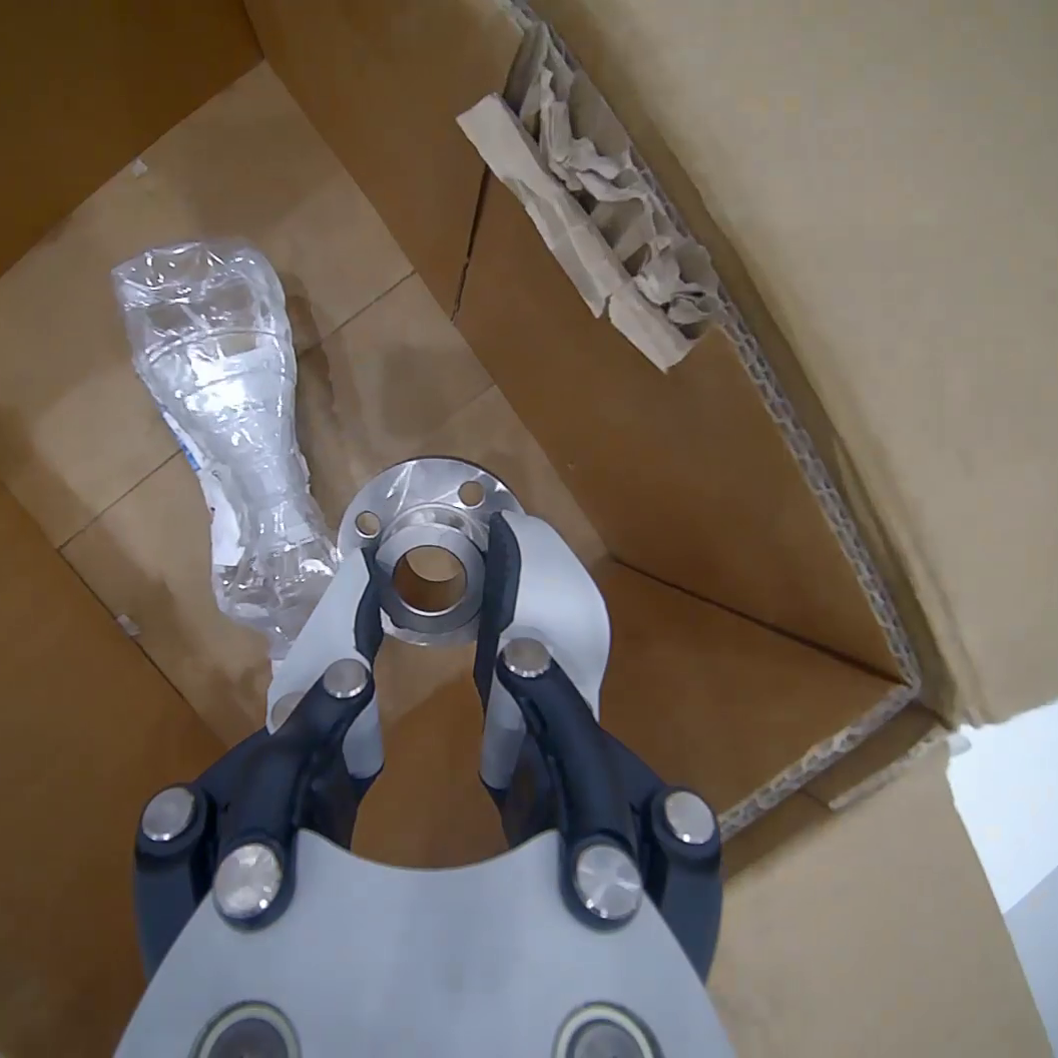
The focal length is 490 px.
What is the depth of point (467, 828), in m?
0.16
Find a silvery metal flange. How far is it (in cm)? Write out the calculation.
Location: (435, 505)
Opposite edges: (388, 632), (452, 459)
Size in the image = sqrt((452 - 388)^2 + (632 - 459)^2) = 184 px
Actual size ≈ 4.6 cm
Distance from the camera = focal length * actual size / size in the image = 490 * 4.6 / 184 = 12.2 cm
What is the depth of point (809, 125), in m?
0.06
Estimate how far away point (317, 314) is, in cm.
21.6
